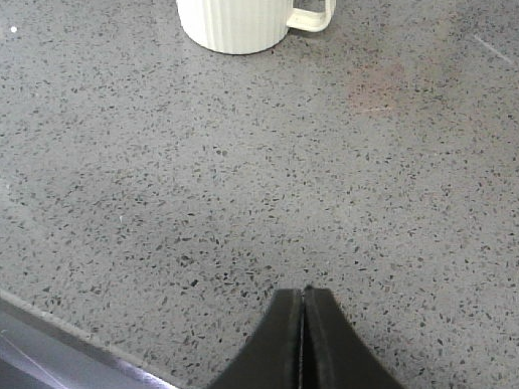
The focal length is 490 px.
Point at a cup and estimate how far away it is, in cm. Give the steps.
Pixel: (235, 15)
Edge pixels: (179, 15), (332, 15)
Size in pixels = 332 - 179 = 153 px
Actual size ~ 9.8 cm
Distance from the camera = focal length * actual size / size in pixels = 490 * 9.8 / 153 = 31.4 cm
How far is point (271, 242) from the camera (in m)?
0.248
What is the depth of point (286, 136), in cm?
28.9
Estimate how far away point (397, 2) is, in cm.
37.1
